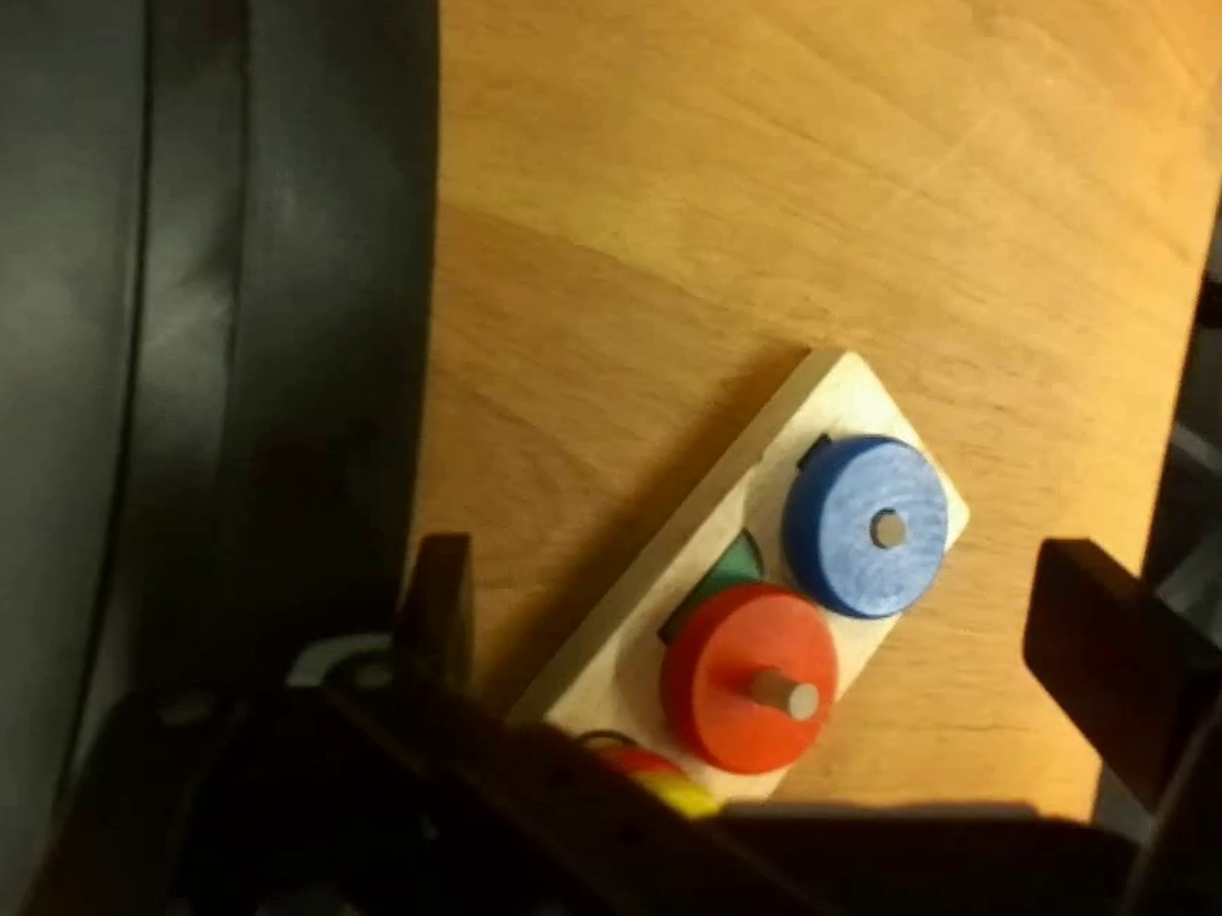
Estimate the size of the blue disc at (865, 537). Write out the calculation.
Physical span ≈ 3.7 cm
Edge pixels: (865, 435), (865, 619)
Apparent span = 619 - 435 = 184 px
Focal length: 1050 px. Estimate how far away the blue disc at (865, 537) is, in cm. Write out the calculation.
Distance = focal length · physical span / apparent span = 1050 · 3.7 / 184 = 21.1 cm
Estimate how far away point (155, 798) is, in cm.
9.4
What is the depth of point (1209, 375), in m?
1.70
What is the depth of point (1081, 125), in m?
0.26
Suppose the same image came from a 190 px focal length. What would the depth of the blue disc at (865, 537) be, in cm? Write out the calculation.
Distance = focal length · physical span / apparent span = 190 · 3.7 / 184 = 3.8 cm
